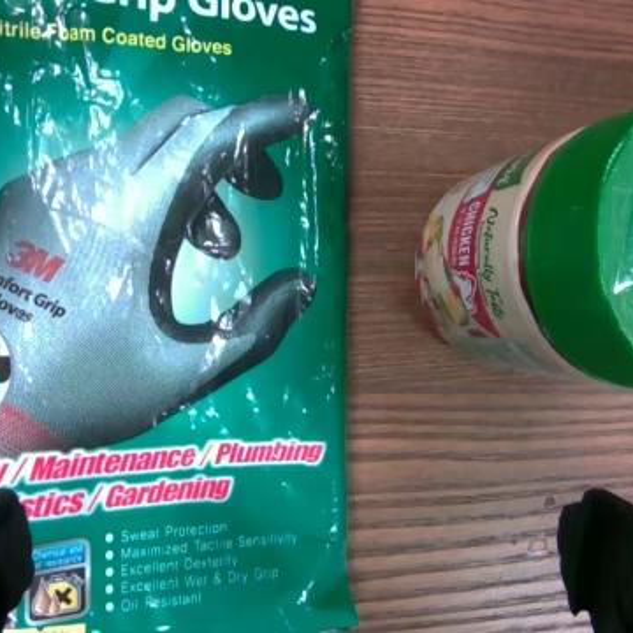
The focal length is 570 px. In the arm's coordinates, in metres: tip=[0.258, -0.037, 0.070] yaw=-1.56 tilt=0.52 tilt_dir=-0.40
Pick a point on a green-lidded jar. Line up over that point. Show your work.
Green-lidded jar: at (628, 257)
Where the gripper would land: (245, 437)
Offset right in the image ≈ 0.070 m
Offset up in the image ≈ 0.047 m
Image right, in the arm's axes = (cos(yaw), sin(yaw)) = (cos(-1.56), sin(-1.56)) = (0.011, -1.000)
Image up, in the arm's axes = (-sin(yaw), cos(yaw)) = (1.000, 0.011)
Move = offset right * image right + offset up * image up = 0.070 * (0.011, -1.000) + 0.047 * (1.000, 0.011) = (0.048, -0.069) m
Target = tip + move = (0.258, -0.037) + (0.048, -0.069) = (0.306, -0.106) m
Length of the move = sqrt(0.048^2 + (-0.069)^2) = 0.084 m
Already lined up (within 0.02 m)? 0.084 >= 0.02, so no
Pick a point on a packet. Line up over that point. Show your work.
Packet: at (104, 139)
Where the gripper would land: (245, 437)
Offset right in the image ≈ -0.039 m
Offset up in the image ≈ 0.082 m
Image right, in the arm's axes = (cos(yaw), sin(yaw)) = (cos(-1.56), sin(-1.56)) = (0.011, -1.000)
Image up, in the arm's axes = (-sin(yaw), cos(yaw)) = (1.000, 0.011)
Move = offset right * image right + offset up * image up = -0.039 * (0.011, -1.000) + 0.082 * (1.000, 0.011) = (0.082, 0.040) m
Target = tip + move = (0.258, -0.037) + (0.082, 0.040) = (0.340, 0.003) m
Length of the move = sqrt(0.082^2 + 0.040^2) = 0.091 m
Already lined up (within 0.02 m)? 0.091 >= 0.02, so no
